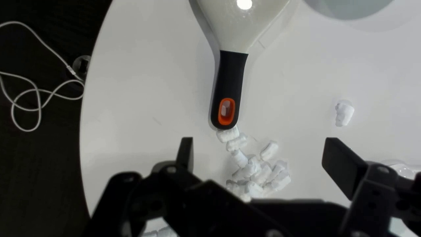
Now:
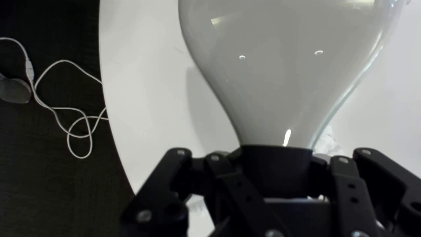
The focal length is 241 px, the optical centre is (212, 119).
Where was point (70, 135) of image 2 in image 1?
[15, 106]
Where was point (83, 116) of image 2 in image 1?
[34, 88]
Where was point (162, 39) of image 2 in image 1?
[143, 108]
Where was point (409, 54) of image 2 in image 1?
hidden
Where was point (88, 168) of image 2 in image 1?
[33, 142]
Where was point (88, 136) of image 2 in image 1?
[37, 110]
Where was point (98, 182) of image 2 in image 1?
[41, 158]
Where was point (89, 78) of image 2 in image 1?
[46, 48]
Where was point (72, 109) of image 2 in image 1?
[22, 78]
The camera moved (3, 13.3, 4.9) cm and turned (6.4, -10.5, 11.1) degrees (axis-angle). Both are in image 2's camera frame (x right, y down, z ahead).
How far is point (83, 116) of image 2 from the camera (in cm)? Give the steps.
In image 1: (34, 88)
Lens distortion: small
Corrected for the turn = (34, 88) rotated by (-6.4, 10.5, -11.1) degrees = (95, 144)
Shift in y = 144 − 116 = 28 px
Pixels from centre = 144 − 119 = 25 px
Depth = (focal length × move down − pixels from centre × move ahead) / shift = (241 × 13.3 − 25 × 4.9) / 28 = (3205.3 − 122.5) / 28 = 3082.8 / 28 = 110.1 cm
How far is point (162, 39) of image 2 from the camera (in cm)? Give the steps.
In image 1: (143, 108)
Lens distortion: small
Corrected for the turn = (143, 108) rotated by (-6.4, 10.5, -11.1) degrees = (190, 144)
Shift in y = 144 − 39 = 105 px
Pixels from centre = 144 − 119 = 25 px
Depth = (focal length × move down − pixels from centre × move ahead) / shift = (241 × 13.3 − 25 × 4.9) / 105 = (3205.3 − 122.5) / 105 = 3082.8 / 105 = 29.4 cm
